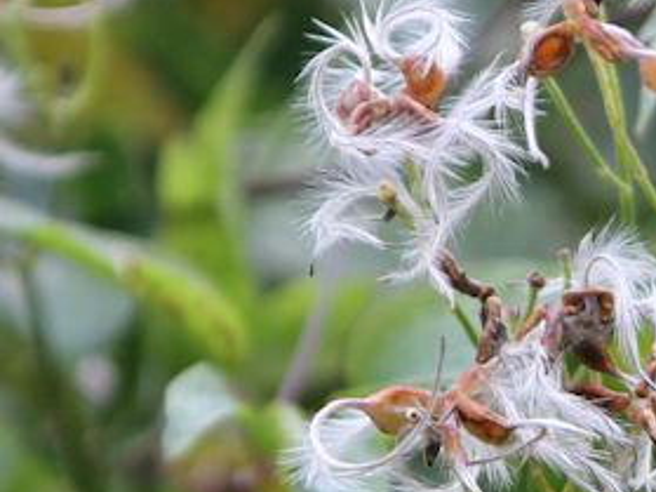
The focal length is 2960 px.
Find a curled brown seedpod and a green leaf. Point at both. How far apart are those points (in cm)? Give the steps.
Curled brown seedpod: pixel (588, 326), depth ≈ 25.2 cm
Green leaf: pixel (212, 177), depth ≈ 37.6 cm
Difference across the image ≈ 4.9 cm
Depth difference = 37.6 - 25.2 = 12.4 cm
Distance = √(difference across the image² + depth difference²) = √(4.9² + 12.4²) = 13.3 cm
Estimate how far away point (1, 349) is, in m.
0.38
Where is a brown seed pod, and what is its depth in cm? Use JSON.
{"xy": [396, 408], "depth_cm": 25.3}
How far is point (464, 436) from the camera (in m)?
0.25
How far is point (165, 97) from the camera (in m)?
0.47
